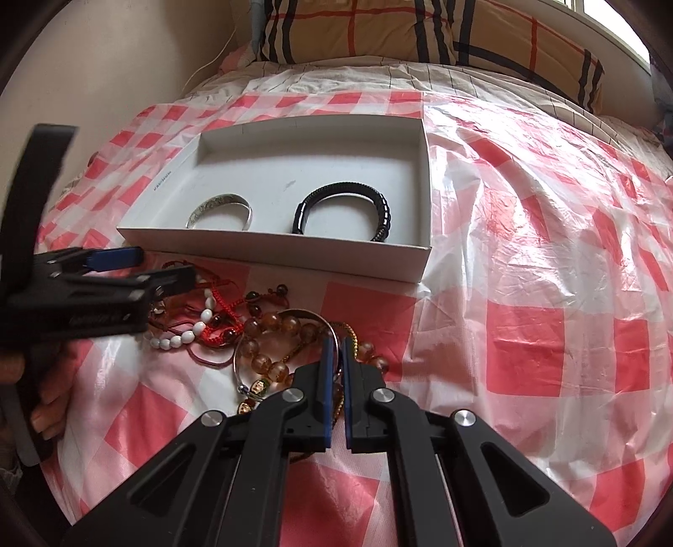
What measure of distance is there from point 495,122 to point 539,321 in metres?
0.355

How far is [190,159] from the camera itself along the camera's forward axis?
278 mm

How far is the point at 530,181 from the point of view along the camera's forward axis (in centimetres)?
17.7

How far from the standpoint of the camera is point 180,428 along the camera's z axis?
0.112 meters

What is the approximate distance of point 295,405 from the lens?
0.074 metres

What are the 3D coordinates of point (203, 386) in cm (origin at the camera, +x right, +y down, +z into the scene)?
(-8.0, 6.2, 13.1)

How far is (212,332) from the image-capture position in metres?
0.152

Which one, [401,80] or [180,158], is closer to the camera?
[180,158]

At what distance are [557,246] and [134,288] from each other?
0.268 meters

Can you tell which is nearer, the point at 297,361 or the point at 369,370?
the point at 369,370

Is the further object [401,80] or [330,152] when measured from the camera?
[401,80]

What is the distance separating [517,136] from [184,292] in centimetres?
45.6

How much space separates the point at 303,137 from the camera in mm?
270

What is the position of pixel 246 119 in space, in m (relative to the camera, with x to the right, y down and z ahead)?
(-0.170, -0.304, 0.393)

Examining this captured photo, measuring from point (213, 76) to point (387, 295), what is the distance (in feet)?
3.458

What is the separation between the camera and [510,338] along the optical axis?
12.2cm

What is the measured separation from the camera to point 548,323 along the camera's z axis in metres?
0.117

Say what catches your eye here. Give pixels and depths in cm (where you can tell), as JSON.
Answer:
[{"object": "black bracelet", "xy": [385, 211]}, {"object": "plaid pillow", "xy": [420, 29]}, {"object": "thin silver bangle", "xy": [293, 312]}, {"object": "white box", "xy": [278, 252], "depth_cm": 16.6}, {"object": "red-and-white checked plastic sheet", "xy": [525, 274], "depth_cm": 13.9}]
